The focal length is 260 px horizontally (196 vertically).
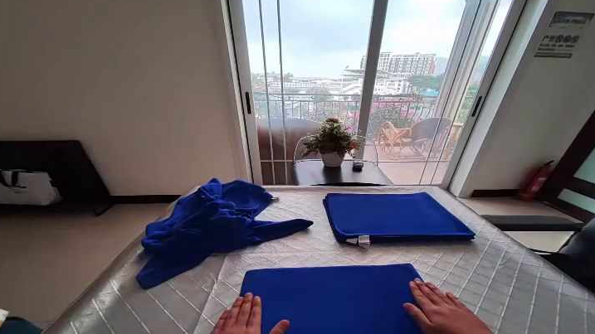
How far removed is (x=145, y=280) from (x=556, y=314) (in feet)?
2.410

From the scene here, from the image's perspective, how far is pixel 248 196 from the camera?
32.37 inches

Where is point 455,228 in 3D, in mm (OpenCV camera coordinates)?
(396, 203, 615)

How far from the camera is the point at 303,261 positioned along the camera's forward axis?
0.512m

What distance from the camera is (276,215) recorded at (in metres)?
0.720

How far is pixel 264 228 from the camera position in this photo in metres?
0.633

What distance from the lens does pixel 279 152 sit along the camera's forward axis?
224.8 cm

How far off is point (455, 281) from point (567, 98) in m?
2.278

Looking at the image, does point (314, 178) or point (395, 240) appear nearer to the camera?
point (395, 240)

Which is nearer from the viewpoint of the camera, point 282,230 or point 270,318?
point 270,318

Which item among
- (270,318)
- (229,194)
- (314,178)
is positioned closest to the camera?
(270,318)

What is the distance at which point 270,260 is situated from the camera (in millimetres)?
520

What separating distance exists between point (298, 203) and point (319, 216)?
11.5 cm

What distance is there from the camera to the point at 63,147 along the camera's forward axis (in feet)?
6.651

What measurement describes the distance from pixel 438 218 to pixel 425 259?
196mm

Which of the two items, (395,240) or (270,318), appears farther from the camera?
(395,240)

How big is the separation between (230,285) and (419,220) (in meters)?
0.495

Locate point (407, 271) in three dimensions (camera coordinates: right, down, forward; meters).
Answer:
(0.215, 0.270, 0.463)

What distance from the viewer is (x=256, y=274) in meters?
0.470

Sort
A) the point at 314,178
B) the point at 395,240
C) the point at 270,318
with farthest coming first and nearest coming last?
the point at 314,178
the point at 395,240
the point at 270,318

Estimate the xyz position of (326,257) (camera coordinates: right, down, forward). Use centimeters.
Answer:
(6.0, 25.7, 52.6)

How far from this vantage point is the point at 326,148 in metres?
1.169

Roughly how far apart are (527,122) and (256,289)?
7.976ft
